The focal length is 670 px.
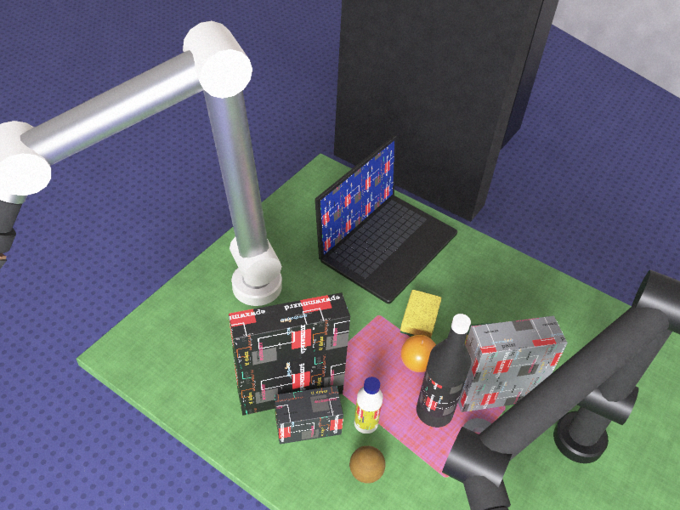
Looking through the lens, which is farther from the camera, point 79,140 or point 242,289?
point 242,289

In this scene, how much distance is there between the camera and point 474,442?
0.99 m

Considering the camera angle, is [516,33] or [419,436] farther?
[516,33]

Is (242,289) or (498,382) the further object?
(242,289)

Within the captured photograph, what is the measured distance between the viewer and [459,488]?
125.9 centimetres

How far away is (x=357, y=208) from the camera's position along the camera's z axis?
5.415 ft

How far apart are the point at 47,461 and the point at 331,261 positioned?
39.79 inches

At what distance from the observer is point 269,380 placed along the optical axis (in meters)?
1.27

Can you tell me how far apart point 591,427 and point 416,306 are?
44.2 cm

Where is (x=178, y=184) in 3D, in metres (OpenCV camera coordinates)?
(-0.643, -0.278, 2.676)

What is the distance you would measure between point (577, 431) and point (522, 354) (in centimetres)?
19.3

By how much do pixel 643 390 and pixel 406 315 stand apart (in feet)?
1.71

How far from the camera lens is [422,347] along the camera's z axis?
1.38 metres

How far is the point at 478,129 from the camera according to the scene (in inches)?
91.65

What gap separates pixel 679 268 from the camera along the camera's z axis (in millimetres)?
2502

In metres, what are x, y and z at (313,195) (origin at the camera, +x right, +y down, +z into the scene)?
(-0.071, -0.156, 1.783)

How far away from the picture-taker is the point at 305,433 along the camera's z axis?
1290 mm
